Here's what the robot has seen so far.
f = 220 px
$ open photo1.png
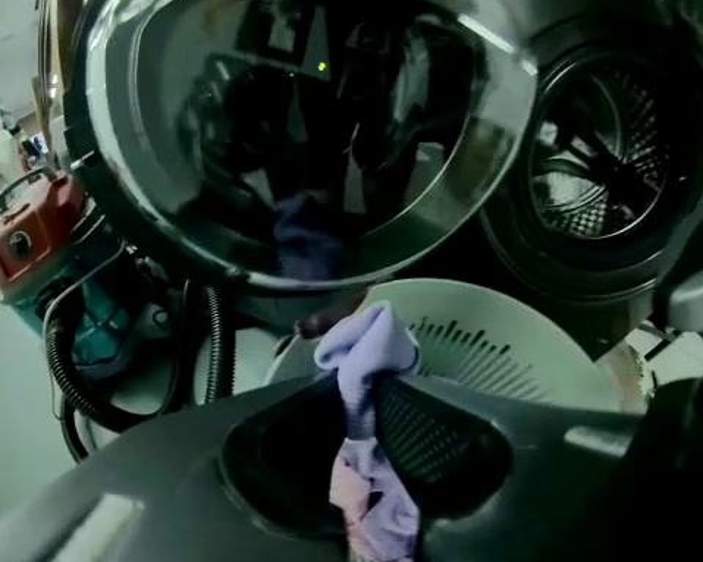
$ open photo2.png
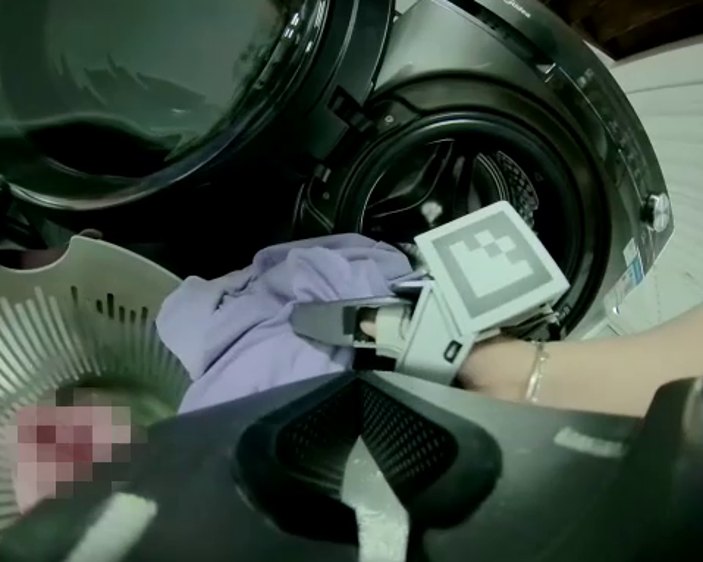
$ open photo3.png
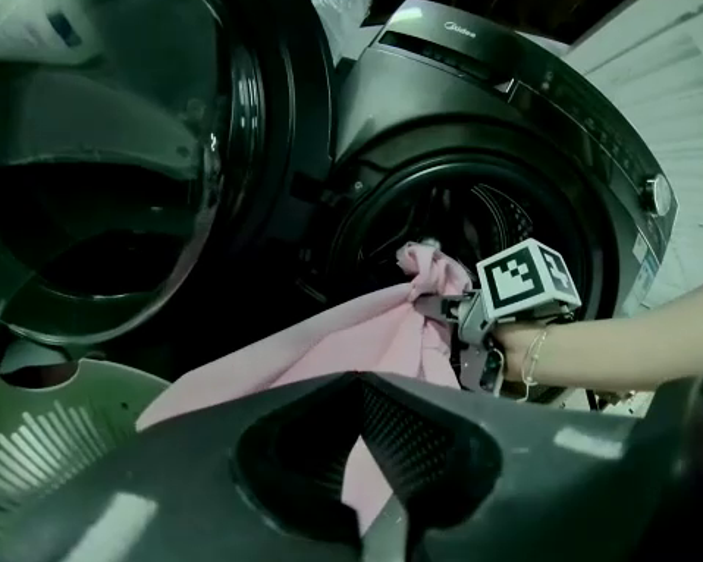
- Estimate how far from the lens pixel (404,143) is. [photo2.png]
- About 0.253 m.
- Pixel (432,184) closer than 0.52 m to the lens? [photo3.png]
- yes
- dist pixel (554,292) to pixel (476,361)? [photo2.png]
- Close to 0.056 m.
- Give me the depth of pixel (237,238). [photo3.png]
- Close to 0.205 m.
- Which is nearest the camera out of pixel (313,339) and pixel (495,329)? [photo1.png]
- Going with pixel (313,339).
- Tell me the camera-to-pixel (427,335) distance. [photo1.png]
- Estimated at 0.304 m.
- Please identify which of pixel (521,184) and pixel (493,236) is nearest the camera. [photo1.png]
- Pixel (521,184), I think.
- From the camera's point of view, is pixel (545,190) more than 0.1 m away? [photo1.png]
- yes
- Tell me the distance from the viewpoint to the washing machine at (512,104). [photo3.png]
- I'd estimate 0.184 m.
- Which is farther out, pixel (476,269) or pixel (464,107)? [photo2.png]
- It's pixel (464,107).
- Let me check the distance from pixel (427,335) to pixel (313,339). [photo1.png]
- It's about 0.171 m.
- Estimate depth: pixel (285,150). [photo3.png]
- About 0.183 m from the camera.
